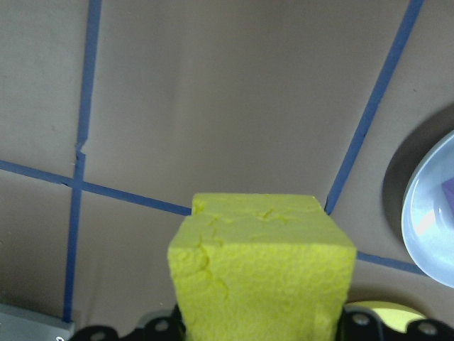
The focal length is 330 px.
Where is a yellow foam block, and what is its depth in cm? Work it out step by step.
Location: (262, 266)
Endpoints: (169, 267), (353, 267)
Apparent size = 353 − 169 = 184 px
Physical size ≈ 6.1 cm
Depth = focal length × physical size ÷ apparent size = 330 × 6.1 ÷ 184 = 10.9 cm
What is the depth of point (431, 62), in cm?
26.0
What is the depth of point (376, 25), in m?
0.253
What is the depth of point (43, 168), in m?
0.322
